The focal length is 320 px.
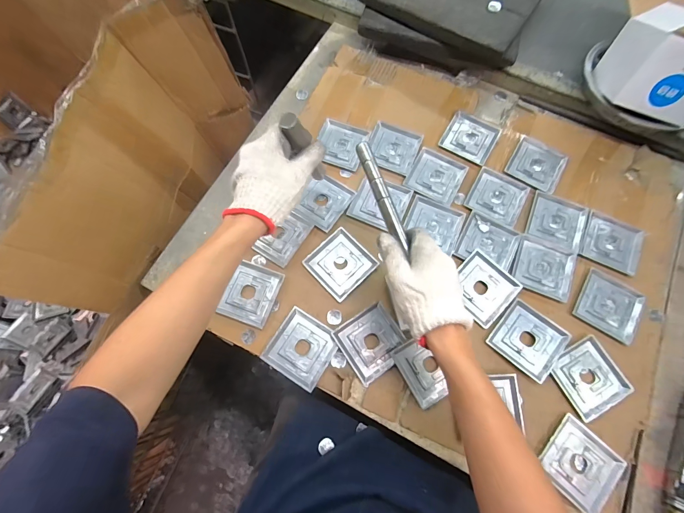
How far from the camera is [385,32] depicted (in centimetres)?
61.1

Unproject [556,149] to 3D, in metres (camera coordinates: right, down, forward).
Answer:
(0.400, -0.199, 0.604)

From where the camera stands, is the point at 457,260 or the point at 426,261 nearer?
the point at 426,261

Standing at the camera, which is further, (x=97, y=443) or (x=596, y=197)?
(x=596, y=197)

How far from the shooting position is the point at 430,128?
612 mm

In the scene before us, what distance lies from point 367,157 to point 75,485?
1.341 ft

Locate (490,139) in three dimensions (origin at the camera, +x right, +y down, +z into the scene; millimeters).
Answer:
(277, -218, 603)

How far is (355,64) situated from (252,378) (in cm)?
100.0

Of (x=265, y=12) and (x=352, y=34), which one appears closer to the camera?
(x=352, y=34)

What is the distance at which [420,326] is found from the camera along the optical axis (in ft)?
1.122

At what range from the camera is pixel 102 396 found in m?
0.273

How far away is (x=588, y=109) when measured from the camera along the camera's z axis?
0.608m

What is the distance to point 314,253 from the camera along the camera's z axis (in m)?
0.528

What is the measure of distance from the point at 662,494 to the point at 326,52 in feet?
2.926

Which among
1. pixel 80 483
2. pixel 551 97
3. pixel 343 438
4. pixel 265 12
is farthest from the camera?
pixel 265 12

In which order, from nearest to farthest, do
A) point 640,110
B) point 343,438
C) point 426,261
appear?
point 426,261 → point 343,438 → point 640,110

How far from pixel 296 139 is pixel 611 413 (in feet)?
1.904

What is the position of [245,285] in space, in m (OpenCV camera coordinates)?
(-0.152, 0.046, 0.512)

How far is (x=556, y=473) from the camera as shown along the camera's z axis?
1.414 feet

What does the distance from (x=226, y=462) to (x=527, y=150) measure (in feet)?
3.924

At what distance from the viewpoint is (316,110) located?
622 millimetres

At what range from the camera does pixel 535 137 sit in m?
0.615

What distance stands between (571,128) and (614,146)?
0.081m
